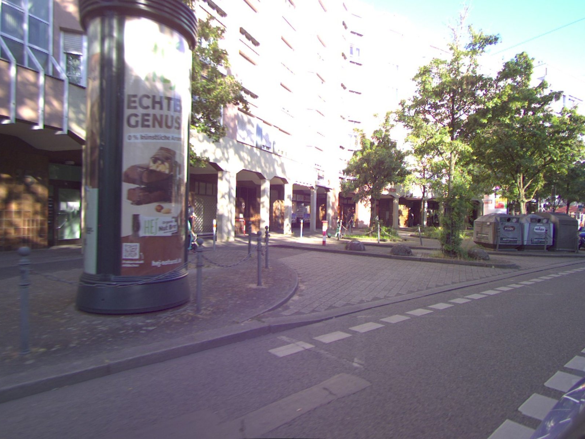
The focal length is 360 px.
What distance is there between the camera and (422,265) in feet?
36.6

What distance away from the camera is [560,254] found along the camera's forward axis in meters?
15.7

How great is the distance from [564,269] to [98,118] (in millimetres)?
13244

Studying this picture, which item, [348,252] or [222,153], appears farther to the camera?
[222,153]

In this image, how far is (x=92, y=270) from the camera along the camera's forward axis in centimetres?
502

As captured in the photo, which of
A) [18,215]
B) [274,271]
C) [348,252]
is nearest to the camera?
[274,271]

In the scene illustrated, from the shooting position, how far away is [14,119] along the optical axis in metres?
8.45

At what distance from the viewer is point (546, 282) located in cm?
885

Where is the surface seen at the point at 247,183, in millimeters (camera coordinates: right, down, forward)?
(-2880, -2190, 23125)

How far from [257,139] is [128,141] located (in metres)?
14.8

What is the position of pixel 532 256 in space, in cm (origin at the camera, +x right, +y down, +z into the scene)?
(953, 142, 1470)

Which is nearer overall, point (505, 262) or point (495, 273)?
point (495, 273)

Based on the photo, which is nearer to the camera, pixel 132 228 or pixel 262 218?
pixel 132 228

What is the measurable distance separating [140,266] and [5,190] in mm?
8606

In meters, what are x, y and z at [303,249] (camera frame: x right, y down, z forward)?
(0.42, 1.12, 14.29)

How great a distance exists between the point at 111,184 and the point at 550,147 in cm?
1977

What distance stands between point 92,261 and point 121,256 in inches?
19.2

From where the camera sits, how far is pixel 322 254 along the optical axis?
1303cm

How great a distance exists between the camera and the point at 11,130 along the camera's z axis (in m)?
10.1

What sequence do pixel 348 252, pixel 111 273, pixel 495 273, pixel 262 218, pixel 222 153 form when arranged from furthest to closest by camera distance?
pixel 262 218
pixel 222 153
pixel 348 252
pixel 495 273
pixel 111 273

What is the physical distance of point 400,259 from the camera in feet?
40.3

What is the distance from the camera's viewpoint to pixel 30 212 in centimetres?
1127

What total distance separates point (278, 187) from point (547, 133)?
53.7 ft
